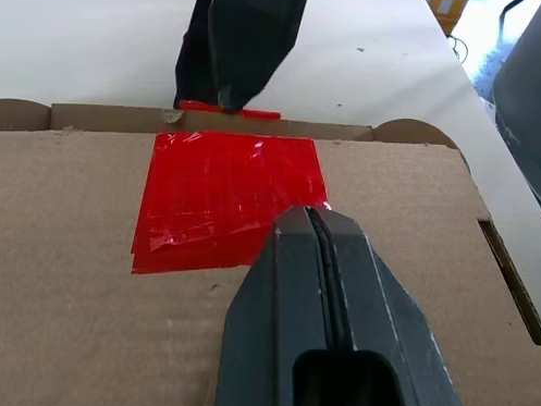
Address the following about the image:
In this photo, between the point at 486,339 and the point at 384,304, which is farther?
the point at 486,339

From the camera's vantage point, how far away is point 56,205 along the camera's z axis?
10.7 centimetres

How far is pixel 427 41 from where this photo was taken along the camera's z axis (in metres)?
0.335

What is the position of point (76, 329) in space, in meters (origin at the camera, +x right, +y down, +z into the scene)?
(-0.038, 0.025, 0.086)

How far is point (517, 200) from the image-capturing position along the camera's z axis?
0.789 ft

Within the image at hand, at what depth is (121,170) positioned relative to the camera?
0.377 ft

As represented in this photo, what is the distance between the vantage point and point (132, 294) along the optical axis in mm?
92

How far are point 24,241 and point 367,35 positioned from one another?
30.0 centimetres

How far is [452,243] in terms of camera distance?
111 millimetres

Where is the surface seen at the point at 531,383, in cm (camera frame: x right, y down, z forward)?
(5.4, 3.8, 8.8)

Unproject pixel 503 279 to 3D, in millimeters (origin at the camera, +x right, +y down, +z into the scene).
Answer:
(58, 19, 106)

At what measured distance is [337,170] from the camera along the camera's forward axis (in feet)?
0.401

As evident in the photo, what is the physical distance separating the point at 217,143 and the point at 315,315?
0.076m

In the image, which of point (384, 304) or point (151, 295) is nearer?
point (384, 304)

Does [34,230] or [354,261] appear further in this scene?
[34,230]

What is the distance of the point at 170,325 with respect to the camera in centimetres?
8.8

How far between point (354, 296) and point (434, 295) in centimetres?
4.5

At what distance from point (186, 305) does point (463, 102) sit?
0.267 metres

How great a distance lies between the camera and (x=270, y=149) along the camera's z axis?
0.416ft

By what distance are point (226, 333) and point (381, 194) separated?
6.9cm
